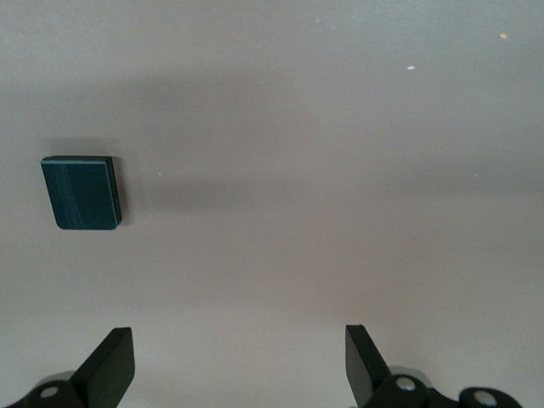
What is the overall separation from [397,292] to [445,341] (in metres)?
0.108

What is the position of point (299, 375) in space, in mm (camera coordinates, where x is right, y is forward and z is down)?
(38, 514, 244)

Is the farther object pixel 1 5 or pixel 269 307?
pixel 269 307

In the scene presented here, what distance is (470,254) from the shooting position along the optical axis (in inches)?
16.83

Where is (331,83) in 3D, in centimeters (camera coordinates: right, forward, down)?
(5.8, 35.1, -11.7)

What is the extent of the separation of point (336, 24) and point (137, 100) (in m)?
0.206

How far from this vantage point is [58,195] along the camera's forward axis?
38.5 centimetres

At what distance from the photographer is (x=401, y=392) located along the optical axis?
10.1 centimetres

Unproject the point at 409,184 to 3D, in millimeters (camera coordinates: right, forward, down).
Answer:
(148, 393, -21)

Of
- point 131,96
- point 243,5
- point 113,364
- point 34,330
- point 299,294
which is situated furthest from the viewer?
point 34,330

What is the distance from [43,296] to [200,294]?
21.0 cm

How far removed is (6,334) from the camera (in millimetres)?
494

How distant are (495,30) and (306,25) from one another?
17.1cm

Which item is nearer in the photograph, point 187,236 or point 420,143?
point 420,143

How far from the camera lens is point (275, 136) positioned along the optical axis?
1.224 feet

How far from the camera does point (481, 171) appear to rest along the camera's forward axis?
15.18 inches

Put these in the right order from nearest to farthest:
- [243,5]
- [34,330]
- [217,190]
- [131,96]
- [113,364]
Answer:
1. [113,364]
2. [243,5]
3. [131,96]
4. [217,190]
5. [34,330]

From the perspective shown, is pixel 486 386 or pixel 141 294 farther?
pixel 486 386

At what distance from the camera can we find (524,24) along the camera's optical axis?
32.7cm

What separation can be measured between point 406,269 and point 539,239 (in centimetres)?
15.2

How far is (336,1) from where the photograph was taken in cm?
32.1

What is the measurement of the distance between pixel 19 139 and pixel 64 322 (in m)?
0.254

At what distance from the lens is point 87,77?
1.150 feet
